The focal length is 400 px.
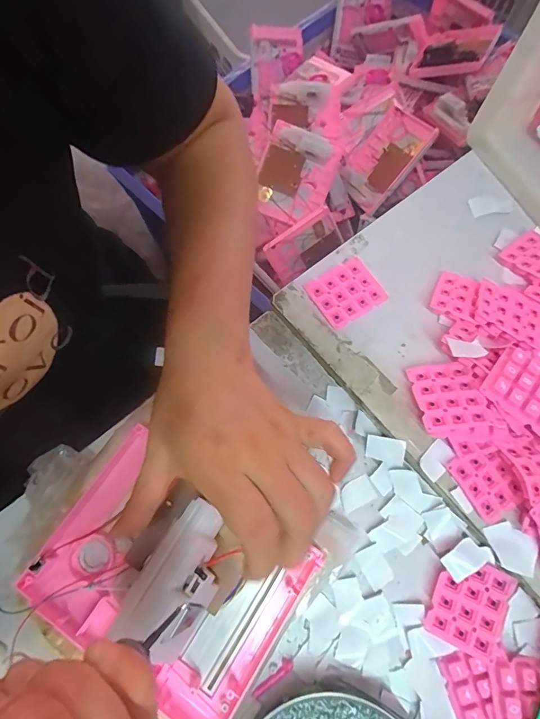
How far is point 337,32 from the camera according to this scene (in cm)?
90.0

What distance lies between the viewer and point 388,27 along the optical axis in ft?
2.781

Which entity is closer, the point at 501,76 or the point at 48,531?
the point at 48,531

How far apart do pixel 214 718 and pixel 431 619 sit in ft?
0.527

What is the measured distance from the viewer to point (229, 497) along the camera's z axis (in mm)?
203

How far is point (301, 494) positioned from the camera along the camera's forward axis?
21.9cm

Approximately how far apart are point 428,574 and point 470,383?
5.89 inches

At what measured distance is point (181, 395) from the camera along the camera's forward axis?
0.238m

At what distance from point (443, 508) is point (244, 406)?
0.191 metres

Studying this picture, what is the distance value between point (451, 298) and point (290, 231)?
1.433ft

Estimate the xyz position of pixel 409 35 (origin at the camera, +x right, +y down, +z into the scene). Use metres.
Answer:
(0.282, -0.658, 0.820)

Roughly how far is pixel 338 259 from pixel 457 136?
55.1 cm

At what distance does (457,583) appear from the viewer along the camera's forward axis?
0.293 m

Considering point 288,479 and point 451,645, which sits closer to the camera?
point 288,479

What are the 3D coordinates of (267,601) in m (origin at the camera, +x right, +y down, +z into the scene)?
(-0.002, 0.165, 0.275)

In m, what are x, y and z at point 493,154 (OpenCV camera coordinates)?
(0.225, -0.208, 0.408)

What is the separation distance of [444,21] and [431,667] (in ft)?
3.666

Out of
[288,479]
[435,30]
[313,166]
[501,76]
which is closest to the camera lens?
[288,479]

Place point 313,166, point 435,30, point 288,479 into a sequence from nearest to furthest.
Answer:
point 288,479, point 313,166, point 435,30

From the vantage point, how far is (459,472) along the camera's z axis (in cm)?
31.0

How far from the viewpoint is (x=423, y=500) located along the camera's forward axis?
0.321 meters

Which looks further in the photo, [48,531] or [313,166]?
[313,166]

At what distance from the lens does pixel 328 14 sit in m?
0.895
